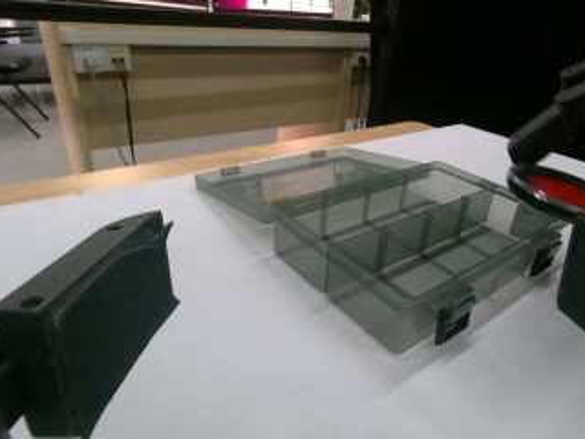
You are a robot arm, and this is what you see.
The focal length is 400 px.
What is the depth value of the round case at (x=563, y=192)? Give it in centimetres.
19.9 centimetres
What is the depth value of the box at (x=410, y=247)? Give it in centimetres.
29.8 centimetres
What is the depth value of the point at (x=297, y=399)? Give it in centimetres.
19.4 centimetres
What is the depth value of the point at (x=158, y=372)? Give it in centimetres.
20.7 centimetres
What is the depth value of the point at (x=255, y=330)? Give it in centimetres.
23.5 centimetres
